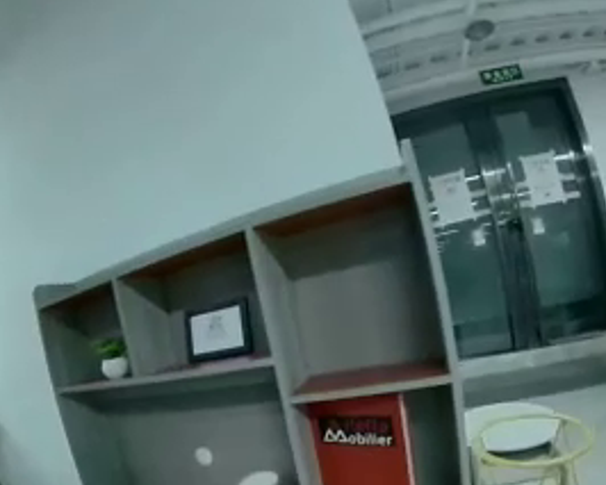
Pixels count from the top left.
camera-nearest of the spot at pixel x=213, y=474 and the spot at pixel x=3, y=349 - The spot at pixel x=213, y=474.
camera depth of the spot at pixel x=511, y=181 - 122 inches.
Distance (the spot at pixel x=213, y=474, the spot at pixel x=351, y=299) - 21 inches.
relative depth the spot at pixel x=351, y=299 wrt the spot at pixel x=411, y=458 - 6 inches.
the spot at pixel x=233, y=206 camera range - 28 inches.
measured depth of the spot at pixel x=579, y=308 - 109 inches.
